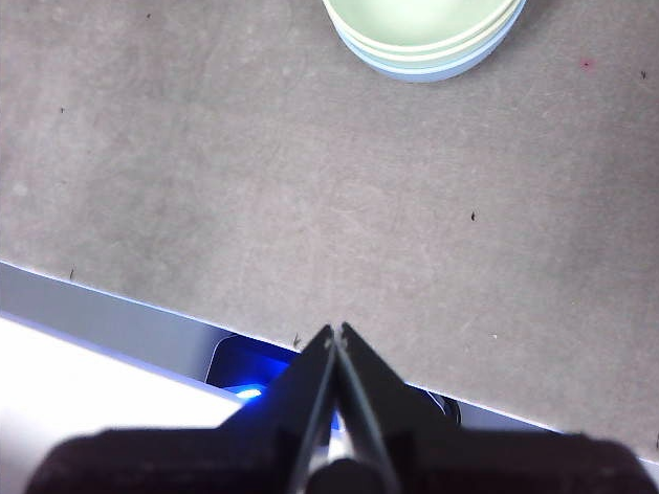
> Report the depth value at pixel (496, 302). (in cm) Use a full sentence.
Looking through the camera, pixel (496, 302) is about 33.2cm away.
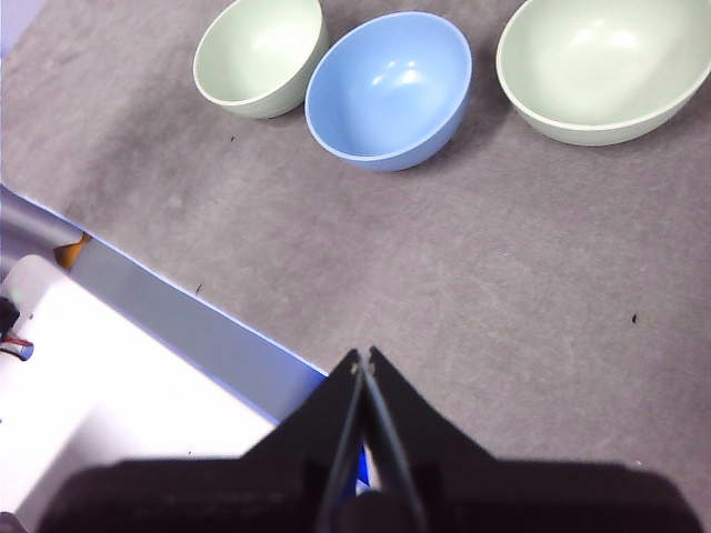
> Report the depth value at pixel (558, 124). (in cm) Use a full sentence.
Looking through the camera, pixel (558, 124) is about 31.6cm away.
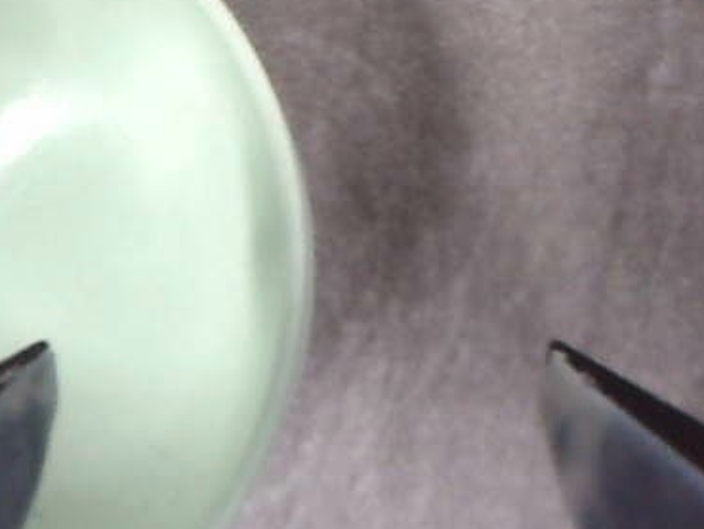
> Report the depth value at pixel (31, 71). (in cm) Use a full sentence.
Looking through the camera, pixel (31, 71) is about 18.7cm away.
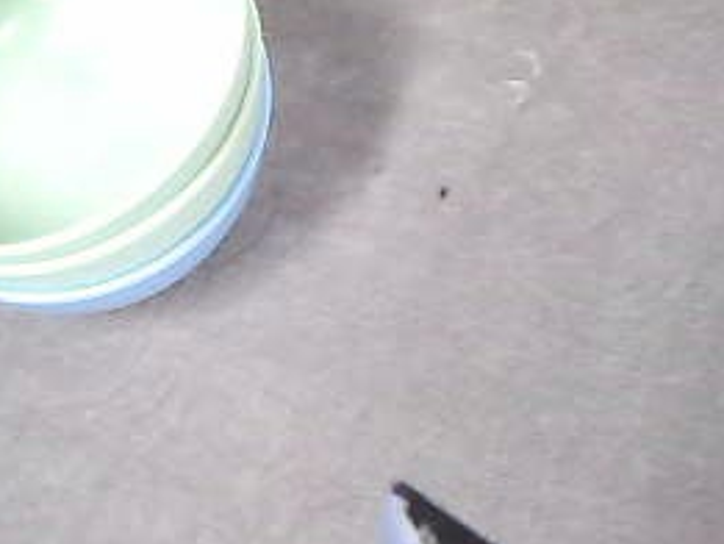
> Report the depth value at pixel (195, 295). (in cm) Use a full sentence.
Looking through the camera, pixel (195, 295) is about 42.0cm away.
